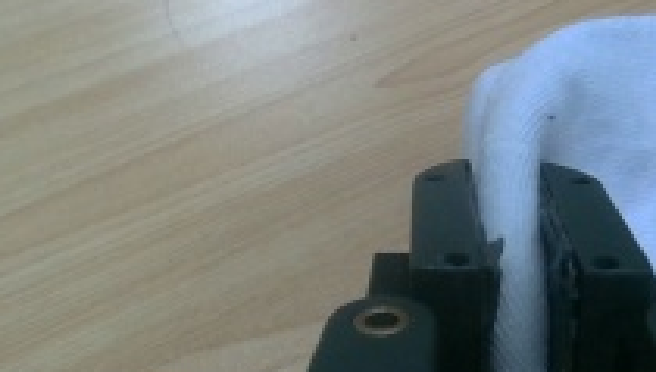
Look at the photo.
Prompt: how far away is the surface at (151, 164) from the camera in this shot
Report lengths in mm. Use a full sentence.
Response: In camera coordinates, the surface at (151, 164) has a depth of 212 mm.

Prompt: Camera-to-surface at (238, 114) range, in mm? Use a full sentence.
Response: The camera sees the surface at (238, 114) at a depth of 221 mm.

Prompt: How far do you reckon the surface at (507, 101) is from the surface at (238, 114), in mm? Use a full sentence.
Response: The estimated distance from the surface at (238, 114) to the surface at (507, 101) is 129 mm.

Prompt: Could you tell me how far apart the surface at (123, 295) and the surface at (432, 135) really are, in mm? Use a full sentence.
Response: The surface at (123, 295) and the surface at (432, 135) sit about 97 mm from each other.

